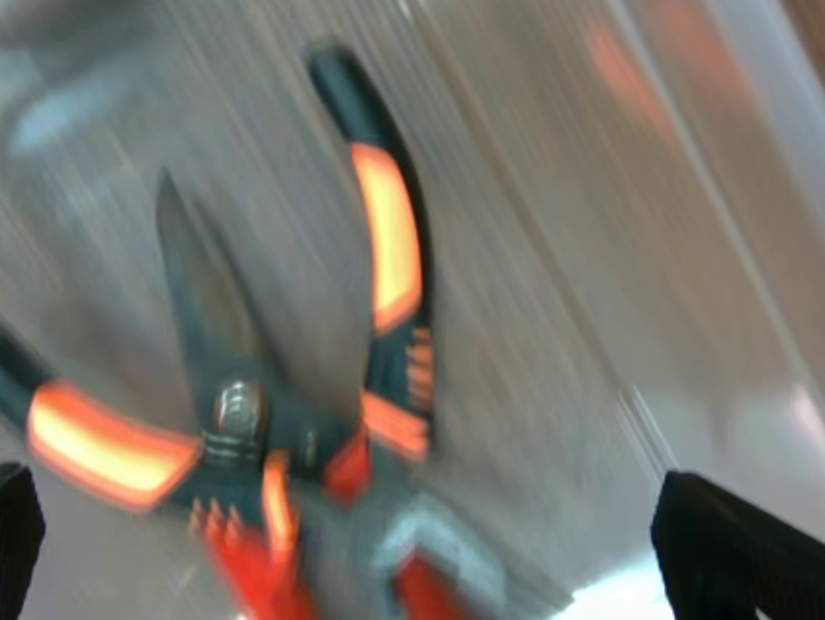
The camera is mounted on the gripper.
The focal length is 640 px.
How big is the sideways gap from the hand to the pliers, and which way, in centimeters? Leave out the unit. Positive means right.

-1.7

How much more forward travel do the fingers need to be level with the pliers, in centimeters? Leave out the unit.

4.7

